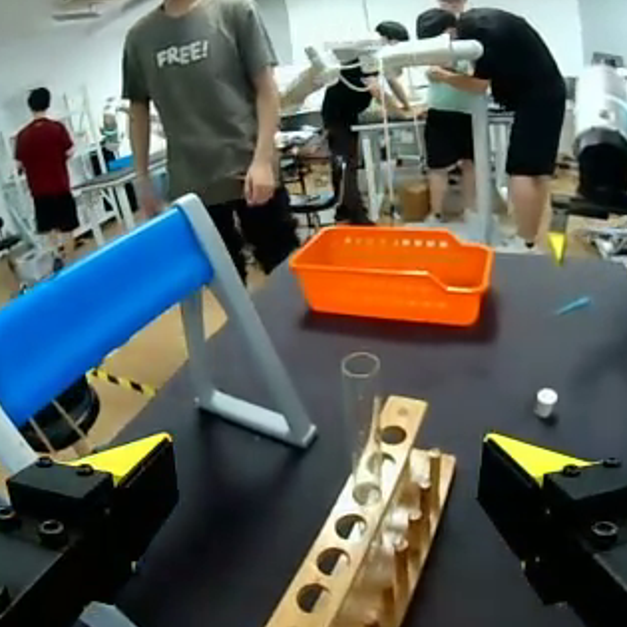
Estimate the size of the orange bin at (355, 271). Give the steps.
Real size ~ 32.2 cm
Opposite edges: (291, 262), (489, 281)
Size in pixels = sqrt((489 - 291)**2 + (281 - 262)**2) = 199 px
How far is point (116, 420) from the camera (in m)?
1.656
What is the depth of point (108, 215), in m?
4.585
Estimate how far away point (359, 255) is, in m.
0.740
